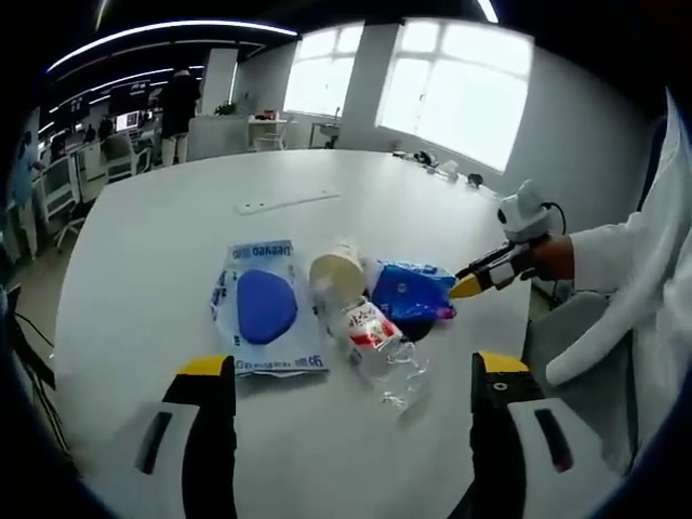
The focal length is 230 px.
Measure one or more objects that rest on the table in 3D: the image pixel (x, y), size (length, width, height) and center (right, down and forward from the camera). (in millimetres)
1. clear plastic bottle: [394, 367], [172, 45, 56], [17, 88, 228] mm

